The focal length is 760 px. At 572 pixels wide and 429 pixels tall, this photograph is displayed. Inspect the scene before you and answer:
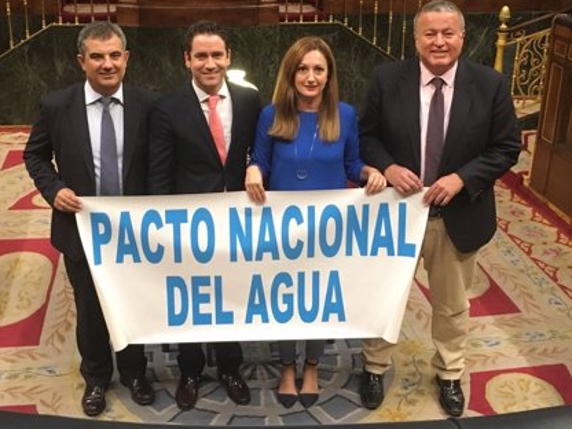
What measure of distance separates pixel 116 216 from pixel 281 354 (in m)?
0.85

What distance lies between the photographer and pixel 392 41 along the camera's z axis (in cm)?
740

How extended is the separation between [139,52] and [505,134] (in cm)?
471

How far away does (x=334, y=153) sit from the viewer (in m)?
2.64

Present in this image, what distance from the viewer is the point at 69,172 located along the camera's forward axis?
2.62 m

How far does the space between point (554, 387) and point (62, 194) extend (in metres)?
2.07

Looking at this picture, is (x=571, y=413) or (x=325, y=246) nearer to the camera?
(x=571, y=413)

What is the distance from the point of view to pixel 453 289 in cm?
281

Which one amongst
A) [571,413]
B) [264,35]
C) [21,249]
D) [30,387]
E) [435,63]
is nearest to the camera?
[571,413]

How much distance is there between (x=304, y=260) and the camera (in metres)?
2.77

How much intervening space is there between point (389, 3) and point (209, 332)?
5281 millimetres

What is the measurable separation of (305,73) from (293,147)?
0.94 ft

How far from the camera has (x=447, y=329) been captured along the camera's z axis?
2903 mm

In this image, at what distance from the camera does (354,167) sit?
269cm

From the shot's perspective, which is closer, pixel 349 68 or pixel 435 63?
pixel 435 63

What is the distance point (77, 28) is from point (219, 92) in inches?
170

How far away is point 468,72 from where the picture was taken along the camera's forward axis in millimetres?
2587

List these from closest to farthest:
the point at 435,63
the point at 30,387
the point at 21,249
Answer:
1. the point at 435,63
2. the point at 30,387
3. the point at 21,249

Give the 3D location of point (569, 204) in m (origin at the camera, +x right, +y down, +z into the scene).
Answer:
(1.72, -0.07, 4.63)

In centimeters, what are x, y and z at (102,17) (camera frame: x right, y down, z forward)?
(-170, -183, 690)

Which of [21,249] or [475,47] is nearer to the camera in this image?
[21,249]

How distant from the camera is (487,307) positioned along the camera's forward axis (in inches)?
147

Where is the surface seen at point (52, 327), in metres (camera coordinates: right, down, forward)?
(-1.07, 0.52, 3.50)
